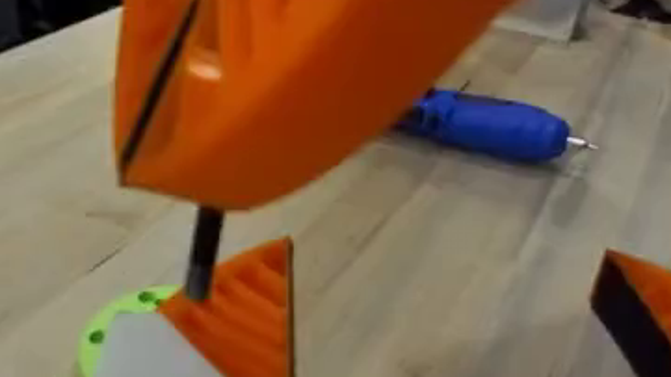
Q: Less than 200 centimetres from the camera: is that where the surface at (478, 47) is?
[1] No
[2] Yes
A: 2
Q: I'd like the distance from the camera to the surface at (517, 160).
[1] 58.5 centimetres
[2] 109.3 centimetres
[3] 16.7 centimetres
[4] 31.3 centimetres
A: 1
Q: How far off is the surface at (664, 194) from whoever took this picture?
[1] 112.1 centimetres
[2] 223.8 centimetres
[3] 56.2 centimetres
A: 3
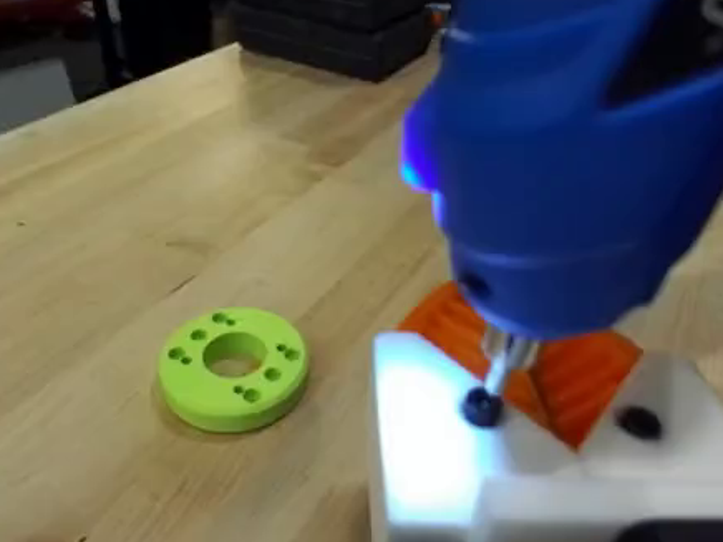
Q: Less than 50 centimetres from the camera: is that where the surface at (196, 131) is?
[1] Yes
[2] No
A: 2
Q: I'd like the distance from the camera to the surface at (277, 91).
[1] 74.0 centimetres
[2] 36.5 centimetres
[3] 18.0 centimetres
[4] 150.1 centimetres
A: 1
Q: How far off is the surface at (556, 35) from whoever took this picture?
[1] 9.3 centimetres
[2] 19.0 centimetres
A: 1
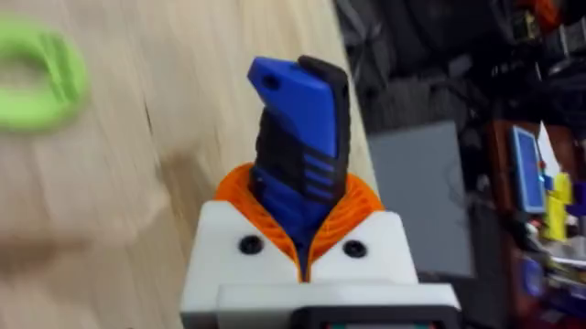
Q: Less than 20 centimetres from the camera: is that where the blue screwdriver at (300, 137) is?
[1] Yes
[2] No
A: 1
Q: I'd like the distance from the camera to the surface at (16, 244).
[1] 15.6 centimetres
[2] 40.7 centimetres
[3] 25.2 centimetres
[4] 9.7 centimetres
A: 3
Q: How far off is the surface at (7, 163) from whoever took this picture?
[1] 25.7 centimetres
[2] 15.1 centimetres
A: 1
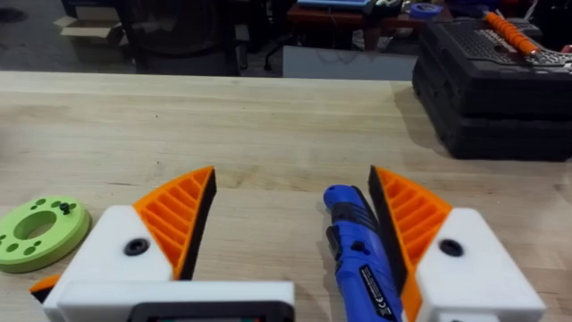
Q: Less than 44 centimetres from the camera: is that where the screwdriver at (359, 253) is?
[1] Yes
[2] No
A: 1
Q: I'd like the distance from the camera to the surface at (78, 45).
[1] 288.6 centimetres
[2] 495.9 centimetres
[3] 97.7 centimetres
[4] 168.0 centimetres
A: 1
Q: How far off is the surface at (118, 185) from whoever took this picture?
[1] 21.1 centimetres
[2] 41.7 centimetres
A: 2
